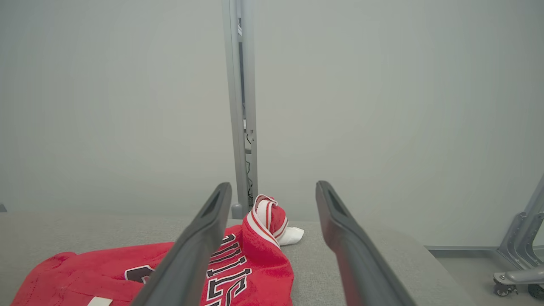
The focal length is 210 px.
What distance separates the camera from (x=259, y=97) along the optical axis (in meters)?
0.617

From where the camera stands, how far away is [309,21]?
54.2cm

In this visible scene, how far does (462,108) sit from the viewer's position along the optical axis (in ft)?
1.936

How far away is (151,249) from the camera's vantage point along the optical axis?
324mm

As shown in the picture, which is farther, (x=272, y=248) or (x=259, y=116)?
(x=259, y=116)

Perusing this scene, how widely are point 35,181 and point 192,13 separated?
823 millimetres

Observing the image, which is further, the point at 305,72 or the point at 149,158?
the point at 149,158

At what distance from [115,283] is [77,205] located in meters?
0.725

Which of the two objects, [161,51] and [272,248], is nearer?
[272,248]

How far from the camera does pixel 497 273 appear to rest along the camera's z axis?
0.654m

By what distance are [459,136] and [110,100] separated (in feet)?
3.483

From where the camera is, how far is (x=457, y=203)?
696 mm

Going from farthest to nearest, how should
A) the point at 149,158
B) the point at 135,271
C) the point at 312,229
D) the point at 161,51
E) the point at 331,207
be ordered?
1. the point at 149,158
2. the point at 161,51
3. the point at 312,229
4. the point at 135,271
5. the point at 331,207

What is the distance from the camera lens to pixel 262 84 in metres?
0.604

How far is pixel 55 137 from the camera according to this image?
0.669m

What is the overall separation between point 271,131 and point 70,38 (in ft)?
2.063

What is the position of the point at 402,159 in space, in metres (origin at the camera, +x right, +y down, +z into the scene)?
(0.416, 0.017, 0.656)

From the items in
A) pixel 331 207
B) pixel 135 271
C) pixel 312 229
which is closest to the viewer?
pixel 331 207

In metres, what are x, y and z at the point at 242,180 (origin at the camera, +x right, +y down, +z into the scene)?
(-0.095, 0.089, 0.712)

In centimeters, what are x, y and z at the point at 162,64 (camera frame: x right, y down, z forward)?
(-30.2, -25.4, 58.9)

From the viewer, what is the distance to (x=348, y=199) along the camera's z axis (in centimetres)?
71.4

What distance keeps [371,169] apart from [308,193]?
0.709ft

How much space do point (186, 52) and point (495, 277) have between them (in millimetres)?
1191
